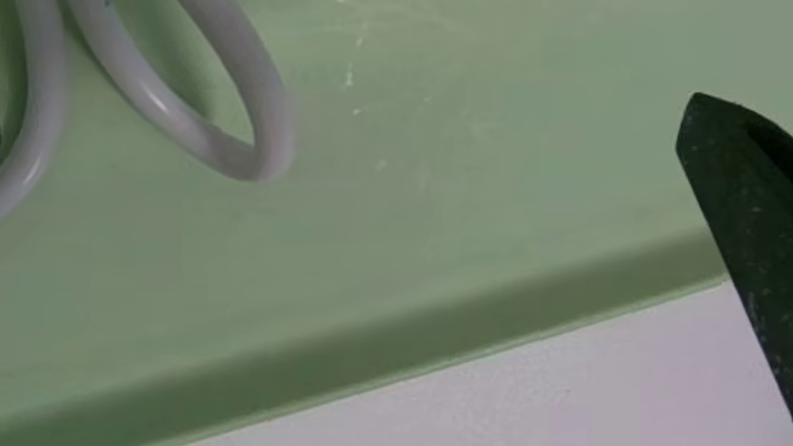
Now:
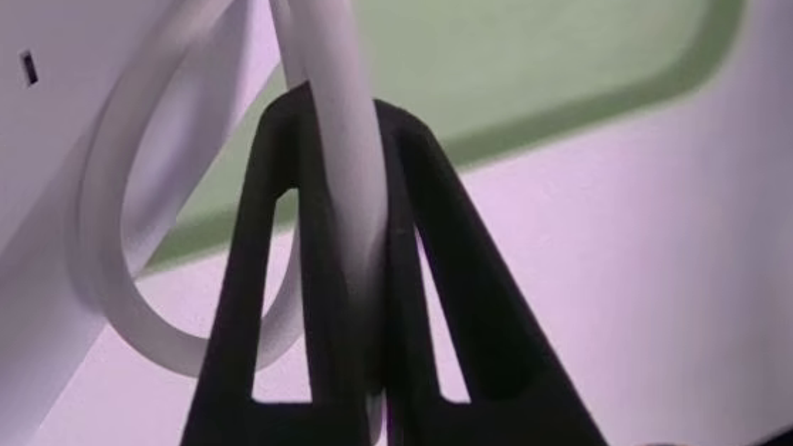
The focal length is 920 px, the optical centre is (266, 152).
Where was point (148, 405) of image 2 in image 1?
out of view
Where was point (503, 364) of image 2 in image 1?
on the gripper
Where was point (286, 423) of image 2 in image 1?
on the gripper
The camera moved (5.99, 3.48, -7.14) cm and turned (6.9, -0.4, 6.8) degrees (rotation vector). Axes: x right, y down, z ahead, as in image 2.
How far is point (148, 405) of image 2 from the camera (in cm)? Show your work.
In image 1: out of view, so can't triangulate
Depth by eye: about 27.7 cm
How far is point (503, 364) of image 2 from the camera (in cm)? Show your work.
In image 1: it moves with the camera, so can't triangulate
Depth by eye: about 10.9 cm
